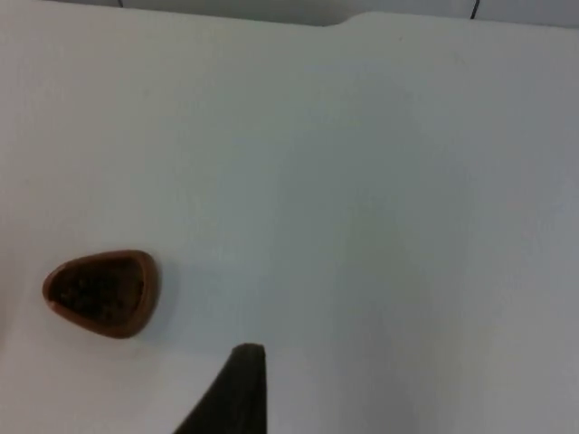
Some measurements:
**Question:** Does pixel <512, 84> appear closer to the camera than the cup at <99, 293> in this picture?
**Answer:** nope

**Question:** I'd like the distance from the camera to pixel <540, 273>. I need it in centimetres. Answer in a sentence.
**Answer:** The camera sees pixel <540, 273> at a depth of 47 centimetres.

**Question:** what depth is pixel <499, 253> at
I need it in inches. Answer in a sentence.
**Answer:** The range from the camera to pixel <499, 253> is 19 inches.

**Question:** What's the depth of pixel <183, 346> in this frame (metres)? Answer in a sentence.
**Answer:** Pixel <183, 346> lies at roughly 0.46 metres from the camera.

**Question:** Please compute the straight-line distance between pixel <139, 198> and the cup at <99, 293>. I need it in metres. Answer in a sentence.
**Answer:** Measured in 3D, the distance from pixel <139, 198> to the cup at <99, 293> is 0.10 metres.

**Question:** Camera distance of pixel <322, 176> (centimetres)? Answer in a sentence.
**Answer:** The distance between the lens and pixel <322, 176> is 52 centimetres.

